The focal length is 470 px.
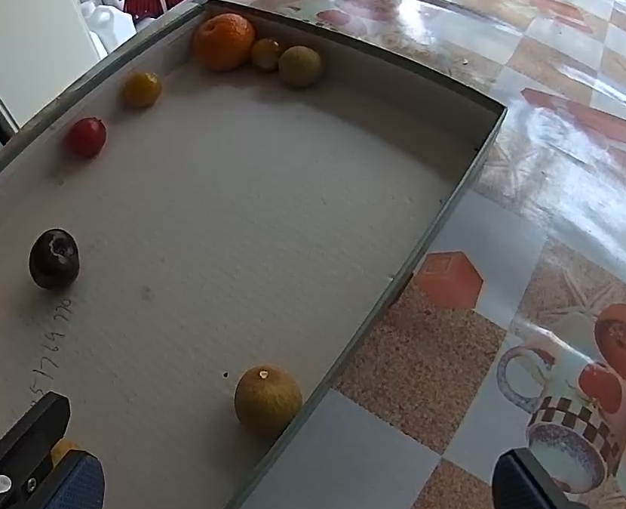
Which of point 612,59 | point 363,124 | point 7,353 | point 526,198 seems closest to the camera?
point 7,353

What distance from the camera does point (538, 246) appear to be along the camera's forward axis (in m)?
0.216

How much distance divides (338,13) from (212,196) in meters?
0.199

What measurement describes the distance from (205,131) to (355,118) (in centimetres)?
8.5

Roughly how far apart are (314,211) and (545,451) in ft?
0.498

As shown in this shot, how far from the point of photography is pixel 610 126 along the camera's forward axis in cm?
26.6

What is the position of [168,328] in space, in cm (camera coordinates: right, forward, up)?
(-6.2, 19.1, -3.1)

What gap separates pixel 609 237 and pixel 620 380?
0.082 m

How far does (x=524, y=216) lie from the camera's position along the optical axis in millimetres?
225

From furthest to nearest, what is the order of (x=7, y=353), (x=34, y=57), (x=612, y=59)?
1. (x=34, y=57)
2. (x=612, y=59)
3. (x=7, y=353)

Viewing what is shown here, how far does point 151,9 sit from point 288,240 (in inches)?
48.95

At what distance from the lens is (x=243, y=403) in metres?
0.156

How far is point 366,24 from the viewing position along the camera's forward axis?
316 millimetres

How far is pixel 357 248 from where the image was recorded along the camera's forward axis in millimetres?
211

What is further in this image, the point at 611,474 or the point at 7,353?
the point at 7,353

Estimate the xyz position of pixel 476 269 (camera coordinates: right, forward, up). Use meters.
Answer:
(0.077, 0.209, -0.006)

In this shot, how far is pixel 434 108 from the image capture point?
24.4 cm

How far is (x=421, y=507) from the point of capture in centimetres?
15.6

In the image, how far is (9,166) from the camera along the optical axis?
215mm

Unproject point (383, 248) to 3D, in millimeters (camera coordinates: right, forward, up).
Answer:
(32, 211, 3)

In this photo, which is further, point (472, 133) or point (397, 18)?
point (397, 18)

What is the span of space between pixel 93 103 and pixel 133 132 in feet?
0.104

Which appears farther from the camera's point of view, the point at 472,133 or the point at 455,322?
the point at 472,133
